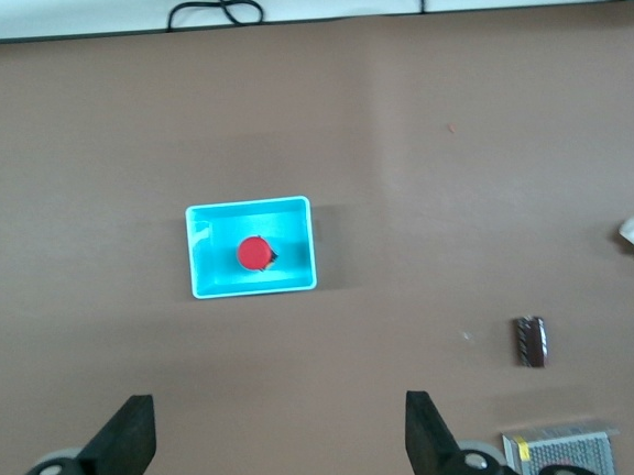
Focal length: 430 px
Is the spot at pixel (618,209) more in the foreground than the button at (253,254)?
No.
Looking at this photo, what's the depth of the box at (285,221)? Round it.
57 cm.
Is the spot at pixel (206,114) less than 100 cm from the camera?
Yes.
